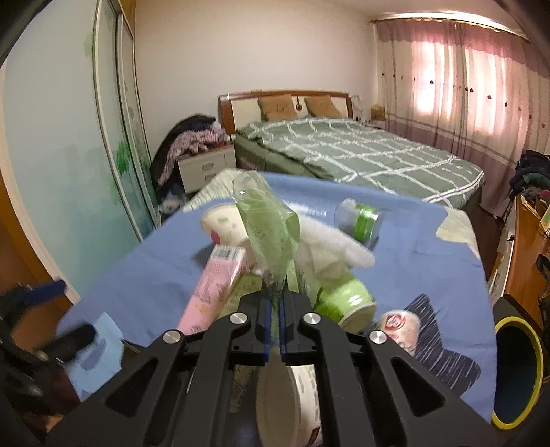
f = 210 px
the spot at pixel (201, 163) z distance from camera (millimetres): 1891
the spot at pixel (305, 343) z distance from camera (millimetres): 70
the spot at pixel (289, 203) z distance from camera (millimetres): 430
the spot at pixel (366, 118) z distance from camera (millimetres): 2948
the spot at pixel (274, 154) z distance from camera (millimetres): 1492
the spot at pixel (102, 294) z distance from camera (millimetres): 242
